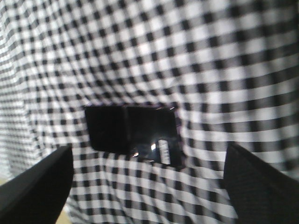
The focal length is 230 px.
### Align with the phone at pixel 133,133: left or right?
Left

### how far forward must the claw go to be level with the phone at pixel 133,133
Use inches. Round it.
7 inches

